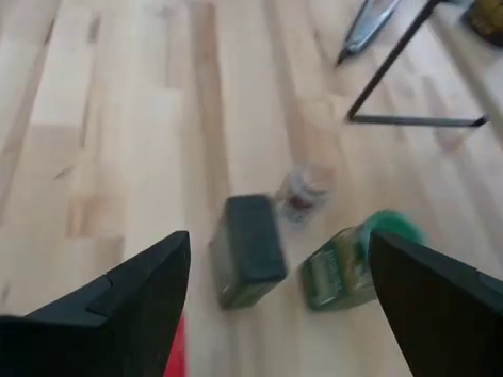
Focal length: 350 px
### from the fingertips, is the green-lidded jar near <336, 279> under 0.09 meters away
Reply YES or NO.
NO

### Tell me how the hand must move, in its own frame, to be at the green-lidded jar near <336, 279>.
right 0.047 meters, down 0.085 meters and forward 0.102 meters

